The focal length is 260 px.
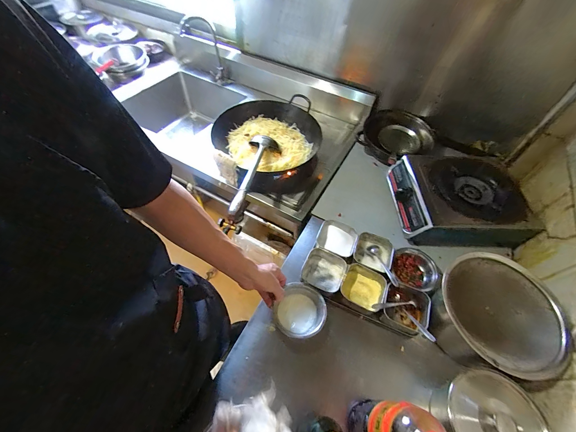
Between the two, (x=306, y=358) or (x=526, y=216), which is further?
(x=526, y=216)

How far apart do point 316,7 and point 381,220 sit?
0.892 metres

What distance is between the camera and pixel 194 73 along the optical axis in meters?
1.474

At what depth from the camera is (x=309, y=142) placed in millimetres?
1055

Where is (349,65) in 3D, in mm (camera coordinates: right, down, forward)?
(278, -671, 1155)

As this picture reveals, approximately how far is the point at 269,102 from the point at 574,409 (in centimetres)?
118.0

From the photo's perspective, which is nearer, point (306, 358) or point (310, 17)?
point (306, 358)

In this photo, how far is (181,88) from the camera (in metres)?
1.601

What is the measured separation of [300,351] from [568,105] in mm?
1082

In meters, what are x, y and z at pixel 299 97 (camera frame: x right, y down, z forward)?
(0.047, -0.480, 1.048)

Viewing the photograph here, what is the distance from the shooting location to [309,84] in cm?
118.9

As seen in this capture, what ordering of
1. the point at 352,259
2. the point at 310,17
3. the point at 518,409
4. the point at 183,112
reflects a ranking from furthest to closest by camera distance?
the point at 183,112 → the point at 310,17 → the point at 352,259 → the point at 518,409

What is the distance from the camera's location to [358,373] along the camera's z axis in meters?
0.583

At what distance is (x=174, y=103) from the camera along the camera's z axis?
5.433 ft

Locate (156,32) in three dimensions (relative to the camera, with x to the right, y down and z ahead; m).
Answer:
(-0.774, -1.081, 1.536)

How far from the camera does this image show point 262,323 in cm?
64.6

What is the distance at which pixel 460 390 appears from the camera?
524mm

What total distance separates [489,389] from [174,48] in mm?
1969

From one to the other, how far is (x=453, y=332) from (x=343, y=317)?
0.836 ft

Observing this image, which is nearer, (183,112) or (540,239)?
(540,239)

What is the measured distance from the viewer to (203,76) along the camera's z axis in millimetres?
1446

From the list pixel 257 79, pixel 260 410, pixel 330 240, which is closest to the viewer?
pixel 260 410

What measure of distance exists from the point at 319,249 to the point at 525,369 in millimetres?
474
